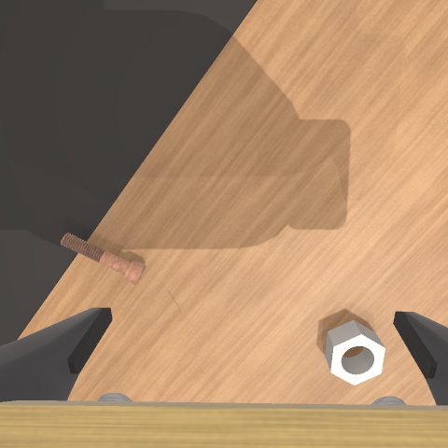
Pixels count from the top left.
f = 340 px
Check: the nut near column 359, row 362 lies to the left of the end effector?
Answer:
no
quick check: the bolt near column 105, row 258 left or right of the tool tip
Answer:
From what I can see, left.
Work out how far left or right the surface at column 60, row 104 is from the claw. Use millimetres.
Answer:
63 mm left to line up with the surface at column 60, row 104.
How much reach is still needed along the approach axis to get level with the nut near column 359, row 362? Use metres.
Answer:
Around 0.026 m to go.
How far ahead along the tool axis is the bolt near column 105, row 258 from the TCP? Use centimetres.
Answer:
I'd say 2.7 cm.
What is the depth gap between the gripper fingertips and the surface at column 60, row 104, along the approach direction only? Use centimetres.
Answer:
About 3.9 cm along the axis.
